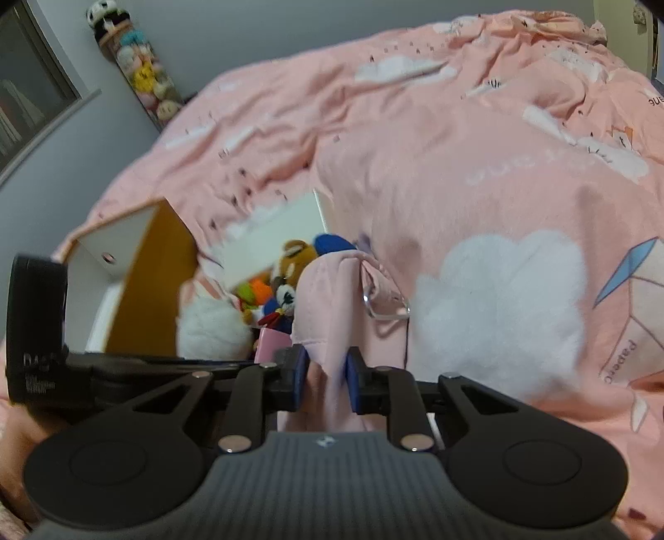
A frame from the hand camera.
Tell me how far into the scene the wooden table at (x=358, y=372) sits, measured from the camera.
This image doesn't seem to have a wooden table in it.
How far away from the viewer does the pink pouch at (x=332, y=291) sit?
Maybe 5.8 inches.
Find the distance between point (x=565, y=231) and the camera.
About 4.6 inches.
